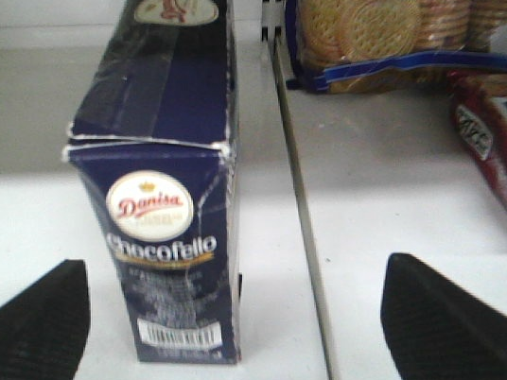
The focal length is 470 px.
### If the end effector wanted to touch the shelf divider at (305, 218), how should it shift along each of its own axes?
4.0 cm right, then 4.6 cm down, then 13.4 cm forward

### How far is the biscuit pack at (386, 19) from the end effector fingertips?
roughly 24.5 cm

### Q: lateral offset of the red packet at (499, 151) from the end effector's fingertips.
13.8 cm right

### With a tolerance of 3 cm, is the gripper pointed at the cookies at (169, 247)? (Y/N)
Y

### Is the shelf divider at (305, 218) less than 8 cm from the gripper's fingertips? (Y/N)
N

